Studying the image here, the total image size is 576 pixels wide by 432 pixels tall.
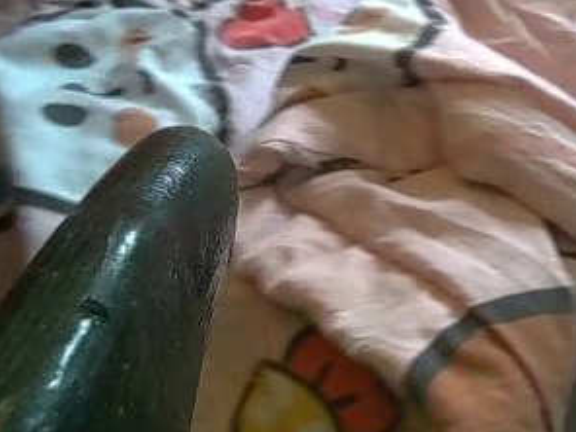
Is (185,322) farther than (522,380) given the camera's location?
No

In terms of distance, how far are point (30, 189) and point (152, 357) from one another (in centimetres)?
34.7

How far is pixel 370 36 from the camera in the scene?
405mm

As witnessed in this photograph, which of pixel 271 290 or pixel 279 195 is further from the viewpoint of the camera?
pixel 279 195

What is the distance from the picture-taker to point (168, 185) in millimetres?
88

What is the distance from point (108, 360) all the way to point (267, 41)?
461 millimetres

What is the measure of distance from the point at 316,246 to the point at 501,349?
98 millimetres

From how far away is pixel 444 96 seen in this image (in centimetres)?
36.3

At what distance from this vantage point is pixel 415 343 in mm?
292

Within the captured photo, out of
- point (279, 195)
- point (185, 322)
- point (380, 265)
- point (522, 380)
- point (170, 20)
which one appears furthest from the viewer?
point (170, 20)

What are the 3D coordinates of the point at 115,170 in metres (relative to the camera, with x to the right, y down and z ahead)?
(-0.019, -0.005, 0.092)

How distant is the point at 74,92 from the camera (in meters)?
0.456

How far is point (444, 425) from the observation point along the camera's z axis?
271 millimetres

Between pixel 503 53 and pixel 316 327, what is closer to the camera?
pixel 316 327

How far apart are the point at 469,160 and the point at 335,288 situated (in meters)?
0.085

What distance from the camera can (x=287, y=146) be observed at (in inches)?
15.29

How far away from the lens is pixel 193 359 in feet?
0.303

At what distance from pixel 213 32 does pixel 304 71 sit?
11.7 centimetres

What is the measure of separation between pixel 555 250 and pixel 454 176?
59 mm

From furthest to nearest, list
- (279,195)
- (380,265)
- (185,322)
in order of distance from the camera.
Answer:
1. (279,195)
2. (380,265)
3. (185,322)

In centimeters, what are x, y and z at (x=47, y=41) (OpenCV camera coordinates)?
(-14.2, -10.5, 48.6)

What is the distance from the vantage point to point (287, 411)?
0.340 m

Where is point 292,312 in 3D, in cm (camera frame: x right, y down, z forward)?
(0.3, 4.0, 33.8)
